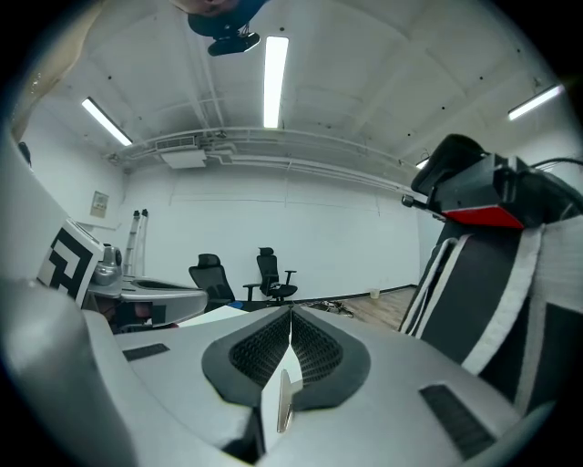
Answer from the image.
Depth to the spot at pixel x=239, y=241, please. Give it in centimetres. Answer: It's about 248 centimetres away.
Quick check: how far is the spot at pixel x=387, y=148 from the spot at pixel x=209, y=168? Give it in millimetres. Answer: That's roughly 4248 millimetres.
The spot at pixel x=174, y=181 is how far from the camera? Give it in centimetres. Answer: Approximately 231 centimetres.
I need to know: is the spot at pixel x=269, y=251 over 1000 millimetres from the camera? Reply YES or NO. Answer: YES
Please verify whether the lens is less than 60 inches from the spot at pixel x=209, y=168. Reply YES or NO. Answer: NO
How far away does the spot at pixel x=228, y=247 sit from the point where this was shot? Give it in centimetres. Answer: Looks like 244 centimetres.
